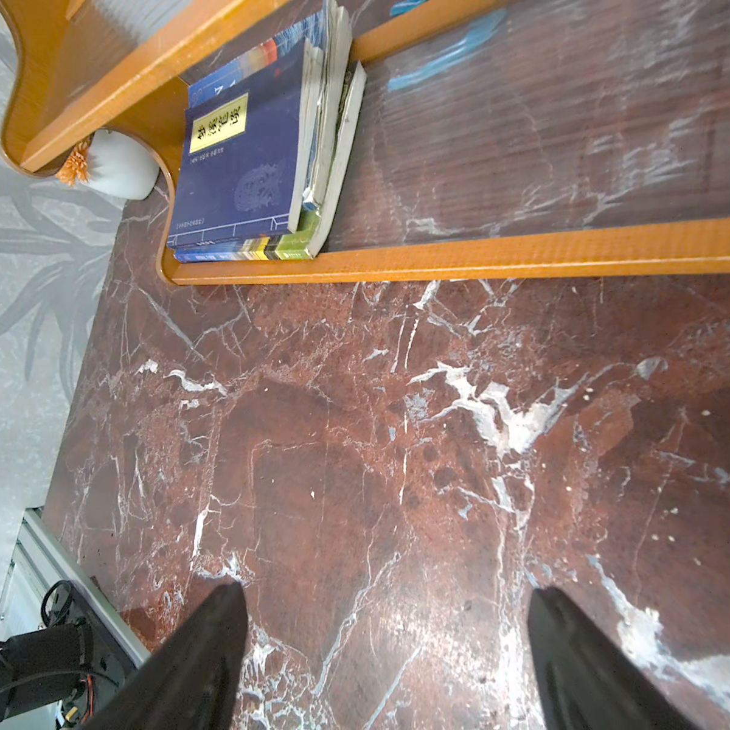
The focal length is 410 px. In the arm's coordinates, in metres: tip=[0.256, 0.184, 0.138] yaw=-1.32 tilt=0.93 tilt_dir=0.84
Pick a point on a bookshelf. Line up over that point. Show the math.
Bookshelf: pixel (707, 226)
Where the gripper would land: (552, 543)
Offset right in the picture: about 0.079 m
Offset up in the picture: about 0.119 m
Picture right, in the arm's axes = (cos(yaw), sin(yaw)) = (cos(-1.32), sin(-1.32)) = (0.248, -0.969)
Picture up, in the arm's axes = (-sin(yaw), cos(yaw)) = (0.969, 0.248)
Move = offset right * picture right + offset up * picture up = 0.079 * (0.248, -0.969) + 0.119 * (0.969, 0.248) = (0.135, -0.047) m
Goal = tip + move = (0.256, 0.184) + (0.135, -0.047) = (0.391, 0.137) m
Length of the move = sqrt(0.135^2 + (-0.047)^2) = 0.143 m
Lined up to begin with (within 0.02 m)? 0.143 >= 0.02, so no
